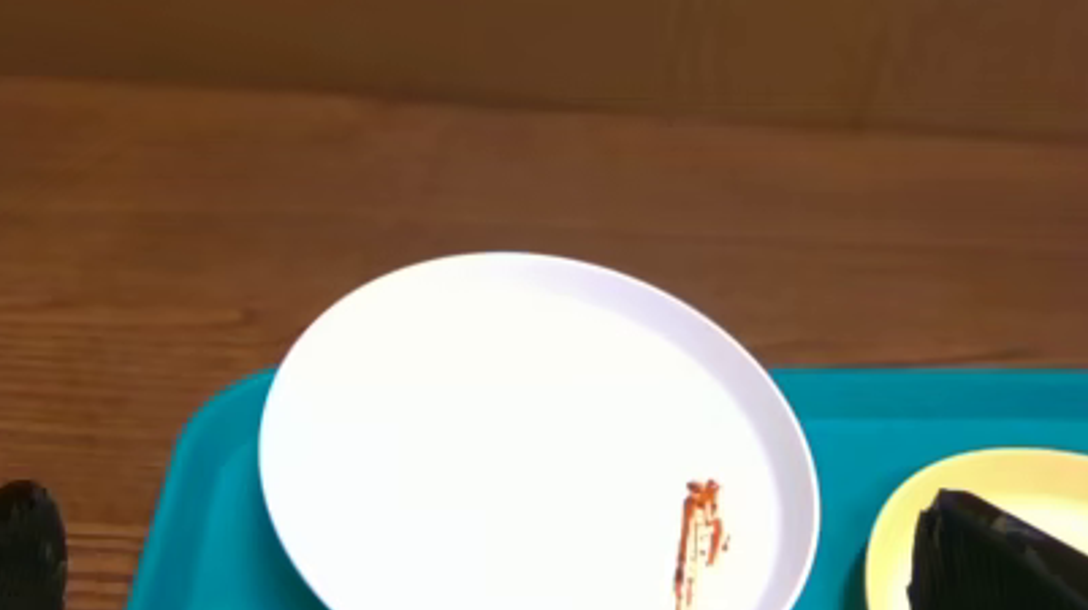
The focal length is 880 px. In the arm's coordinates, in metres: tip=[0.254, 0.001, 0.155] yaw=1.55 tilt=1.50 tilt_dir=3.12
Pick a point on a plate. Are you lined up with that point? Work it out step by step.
Plate: at (514, 394)
Where the gripper would land if it went straight down: below the picture
Gap right in the picture ≈ 0.025 m
Gap up in the picture ≈ 0.203 m
Picture right, in the arm's axes = (cos(yaw), sin(yaw)) = (cos(1.55), sin(1.55)) = (0.021, 1.000)
Picture up, in the arm's axes = (-sin(yaw), cos(yaw)) = (-1.000, 0.021)
Move = gap right × picture right + gap up × picture up = 0.025 × (0.021, 1.000) + 0.203 × (-1.000, 0.021) = (-0.202, 0.029) m
Target = tip + move = (0.254, 0.001) + (-0.202, 0.029) = (0.052, 0.030) m
Distance to move = √((-0.202)² + 0.029²) = 0.204 m
Lined up (within 0.02 m)? 0.204 ≥ 0.02, so no
